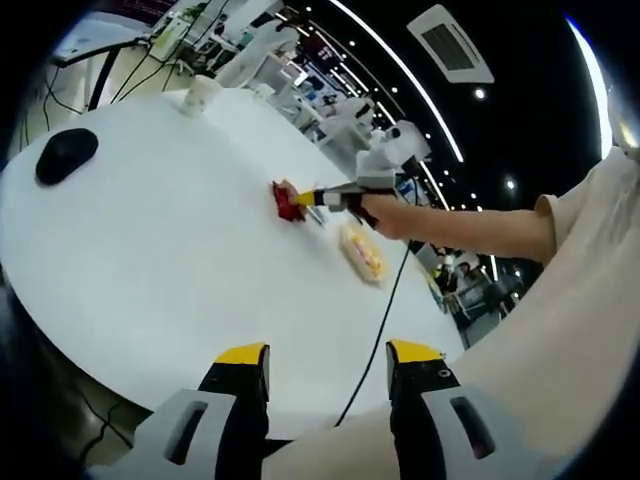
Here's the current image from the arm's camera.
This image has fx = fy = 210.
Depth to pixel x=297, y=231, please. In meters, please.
0.414m
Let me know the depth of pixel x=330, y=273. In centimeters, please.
42.0cm
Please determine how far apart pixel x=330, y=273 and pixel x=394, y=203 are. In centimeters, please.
18.3cm
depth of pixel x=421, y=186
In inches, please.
195.7in
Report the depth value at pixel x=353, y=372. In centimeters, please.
29.4cm
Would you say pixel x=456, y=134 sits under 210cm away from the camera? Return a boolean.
False
